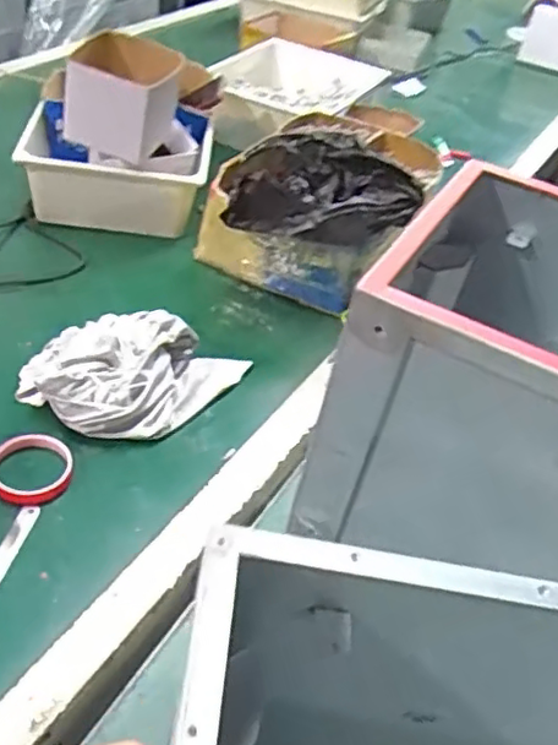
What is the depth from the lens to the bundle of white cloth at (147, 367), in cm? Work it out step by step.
Edge pixels: (17, 376), (245, 374)
Real size parallel to the image plane ≈ 26.5 cm
Size in pixels = √((245 − 17)² + (376 − 374)²) = 228 px
Focal length ≈ 750 px
Distance = focal length × real size ÷ size in pixels = 750 × 26.5 ÷ 228 = 87.2 cm
